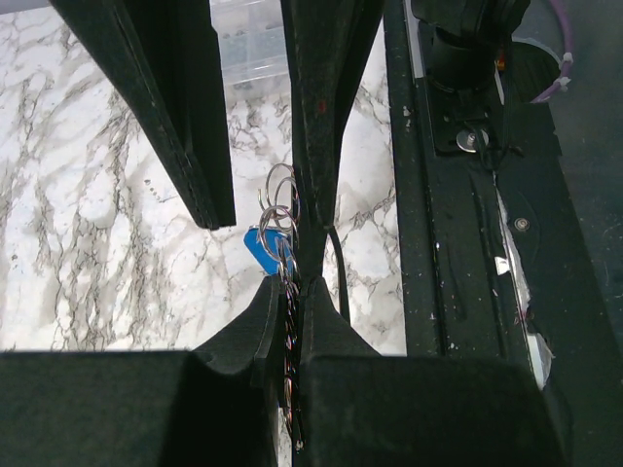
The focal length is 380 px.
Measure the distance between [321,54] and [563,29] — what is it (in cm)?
48.3

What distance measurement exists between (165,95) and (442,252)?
298 mm

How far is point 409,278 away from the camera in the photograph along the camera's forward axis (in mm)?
343

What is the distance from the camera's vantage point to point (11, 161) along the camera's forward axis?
19.08 inches

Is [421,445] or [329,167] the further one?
[329,167]

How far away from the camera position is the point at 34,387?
0.031 meters

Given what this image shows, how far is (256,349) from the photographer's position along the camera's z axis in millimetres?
78

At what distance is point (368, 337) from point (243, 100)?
31.3 centimetres

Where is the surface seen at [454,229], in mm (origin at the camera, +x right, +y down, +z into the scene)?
(127, -8, 347)

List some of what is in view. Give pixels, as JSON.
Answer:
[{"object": "blue key", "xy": [261, 248]}, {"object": "keyring", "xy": [288, 341]}]

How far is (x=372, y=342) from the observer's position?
31.6 cm

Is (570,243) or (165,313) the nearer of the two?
(570,243)

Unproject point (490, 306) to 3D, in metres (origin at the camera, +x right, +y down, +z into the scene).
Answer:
(0.145, 0.057, 0.313)

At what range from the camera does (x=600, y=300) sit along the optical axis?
29.8cm

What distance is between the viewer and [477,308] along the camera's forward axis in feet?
1.032

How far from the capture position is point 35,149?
48.6 centimetres

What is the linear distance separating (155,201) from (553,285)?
393mm

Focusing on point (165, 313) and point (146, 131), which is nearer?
point (146, 131)
